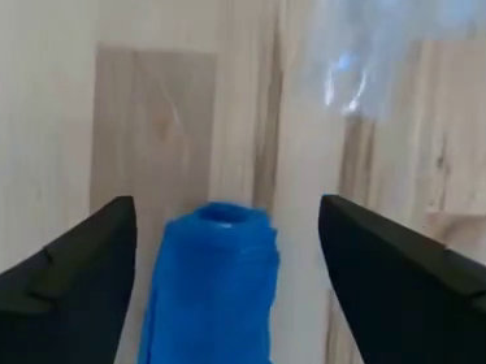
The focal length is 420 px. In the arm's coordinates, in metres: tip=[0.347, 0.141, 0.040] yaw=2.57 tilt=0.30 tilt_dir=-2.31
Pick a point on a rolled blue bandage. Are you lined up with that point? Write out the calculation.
Rolled blue bandage: at (212, 293)
Where the gripper would land: (213, 187)
Offset right in the picture ≈ -0.003 m
Offset up in the picture ≈ -0.030 m
Picture right, in the arm's axes = (cos(yaw), sin(yaw)) = (cos(2.57), sin(2.57)) = (-0.841, 0.541)
Picture up, in the arm's axes = (-sin(yaw), cos(yaw)) = (-0.541, -0.841)
Move = offset right × picture right + offset up × picture up = -0.003 × (-0.841, 0.541) + (-0.030) × (-0.541, -0.841) = (0.019, 0.024) m
Goal = tip + move = (0.347, 0.141) + (0.019, 0.024) = (0.366, 0.165) m
Distance to move = √(0.019² + 0.024²) = 0.031 m
Lined up (within 0.02 m)? 0.031 ≥ 0.02, so no
